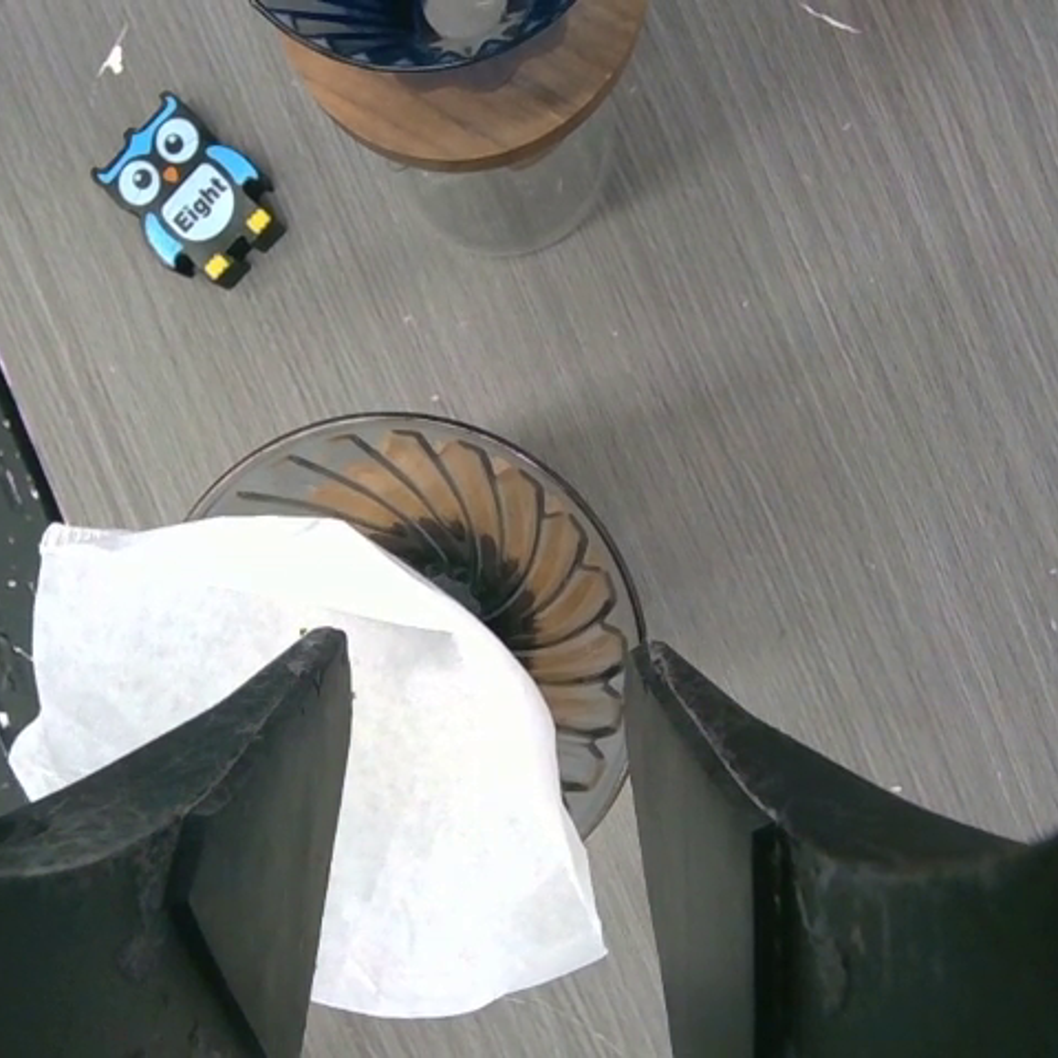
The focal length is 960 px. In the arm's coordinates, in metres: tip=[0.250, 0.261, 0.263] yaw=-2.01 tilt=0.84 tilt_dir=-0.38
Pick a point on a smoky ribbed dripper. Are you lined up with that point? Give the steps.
Smoky ribbed dripper: pixel (563, 585)
Spot straight below the gripper: (489, 649)
Offset right in the picture ≈ 0.011 m
Offset up in the picture ≈ 0.006 m
Picture right, in the arm's axes = (cos(yaw), sin(yaw)) = (cos(-2.01), sin(-2.01)) = (-0.425, -0.905)
Picture up, in the arm's axes = (-sin(yaw), cos(yaw)) = (0.905, -0.425)
Move = offset right * picture right + offset up * picture up = 0.011 * (-0.425, -0.905) + 0.006 * (0.905, -0.425) = (0.001, -0.013) m
Goal = tip + move = (0.250, 0.261) + (0.001, -0.013) = (0.251, 0.248) m
Distance to move = sqrt(0.001^2 + (-0.013)^2) = 0.013 m
Lined up (within 0.02 m)? 0.013 < 0.02, so yes
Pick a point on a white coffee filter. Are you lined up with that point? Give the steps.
White coffee filter: pixel (221, 629)
Spot straight below the gripper: (489, 649)
Offset right in the picture ≈ -0.046 m
Offset up in the picture ≈ 0.002 m
Picture right, in the arm's axes = (cos(yaw), sin(yaw)) = (cos(-2.01), sin(-2.01)) = (-0.425, -0.905)
Picture up, in the arm's axes = (-sin(yaw), cos(yaw)) = (0.905, -0.425)
Move = offset right * picture right + offset up * picture up = -0.046 * (-0.425, -0.905) + 0.002 * (0.905, -0.425) = (0.021, 0.041) m
Goal = tip + move = (0.250, 0.261) + (0.021, 0.041) = (0.271, 0.302) m
Distance to move = sqrt(0.021^2 + 0.041^2) = 0.046 m
Lined up (within 0.02 m)? 0.046 >= 0.02, so no
